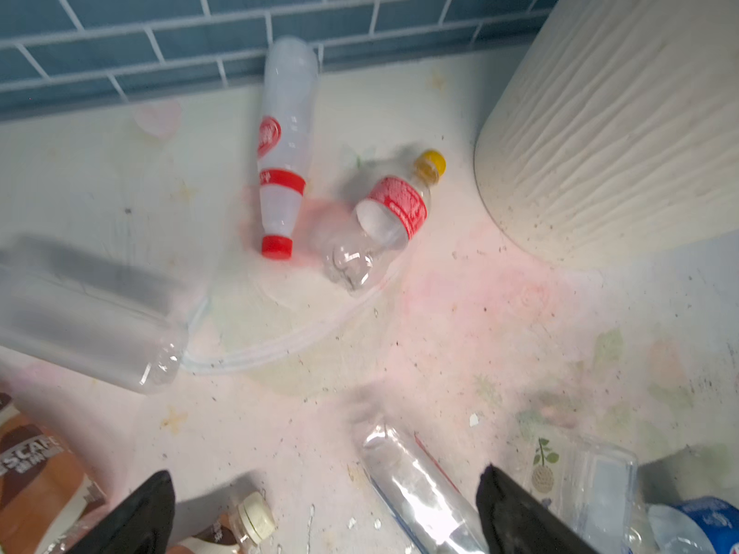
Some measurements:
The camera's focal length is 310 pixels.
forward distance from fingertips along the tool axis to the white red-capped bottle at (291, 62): 0.323 m
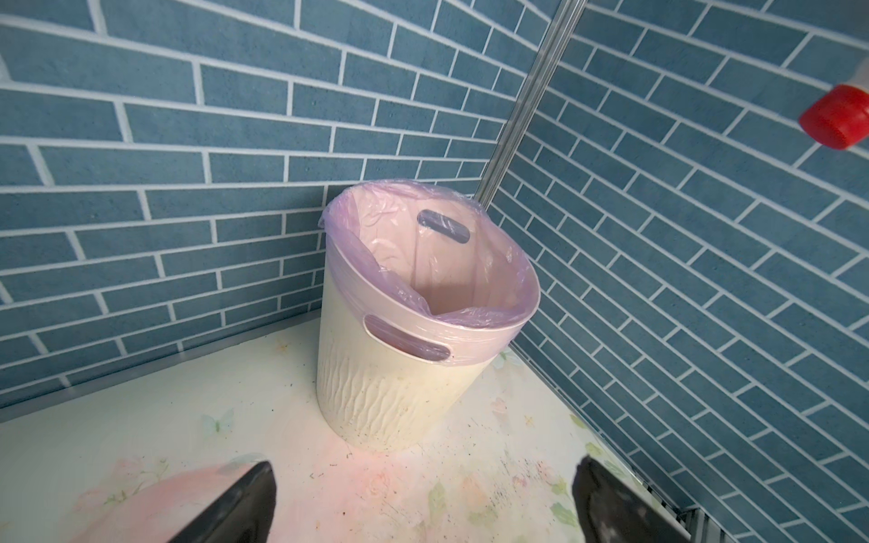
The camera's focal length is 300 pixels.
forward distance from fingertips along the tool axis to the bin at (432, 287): 0.393 m
